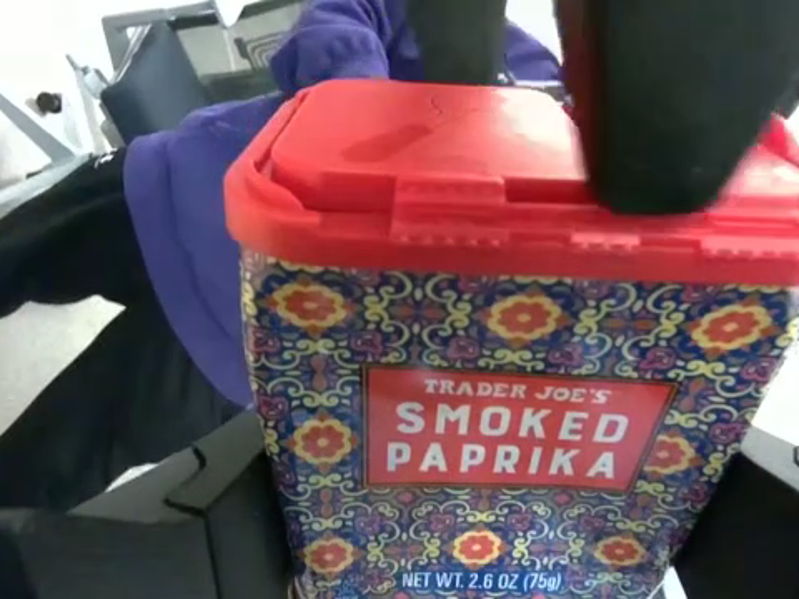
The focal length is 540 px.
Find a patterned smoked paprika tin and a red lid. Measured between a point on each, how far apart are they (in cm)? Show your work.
Patterned smoked paprika tin: at (518, 346), depth ~ 5.6 cm
Red lid: at (397, 175), depth ~ 4.9 cm
Offset across the image ~ 2.0 cm
Depth offset = 5.6 - 4.9 = 0.7 cm
Distance = sqrt(offset across the image**2 + depth offset**2) = sqrt(2.0**2 + 0.7**2) = 2.1 cm
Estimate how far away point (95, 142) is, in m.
1.70
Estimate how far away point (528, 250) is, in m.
0.05
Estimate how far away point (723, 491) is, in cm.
7.5
